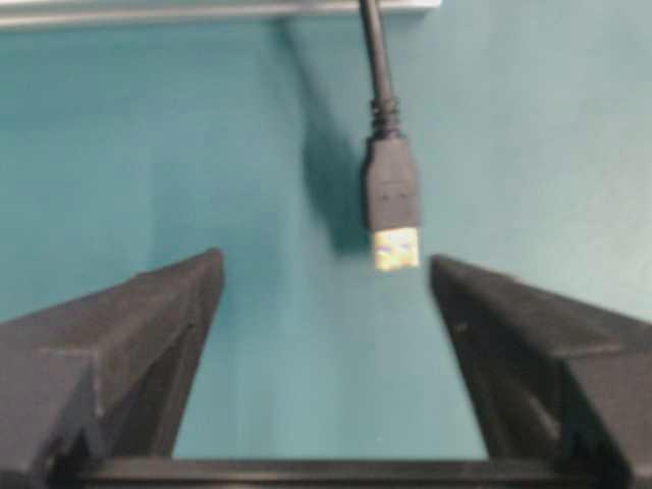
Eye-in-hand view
[request] Tell me the distance from the camera to the spot at (452, 443). Give it in cm. Round it.
[reply] The depth is 22 cm.
[request] Please report the distance between the lens and the spot at (233, 83). Give it in cm. Round it.
[reply] Close to 20 cm.
[request] Measure the spot at (160, 31) to the spot at (628, 119), straight line. Give it in cm. Round it.
[reply] Roughly 16 cm in a straight line.
[request] For this image, is the spot at (160, 31) less than 30 cm away from the camera?
[reply] yes
[request] The spot at (435, 185) closer than 30 cm to the lens?
[reply] yes
[request] What's the range from the camera to the spot at (556, 67)? Give it in cm. Round it.
[reply] Close to 22 cm.
[request] What's the distance from my viewpoint to the spot at (233, 324)? Give it in cm. Round it.
[reply] Looks like 21 cm.
[request] Does the spot at (628, 119) sit beyond the 50 cm mark from the camera?
[reply] no
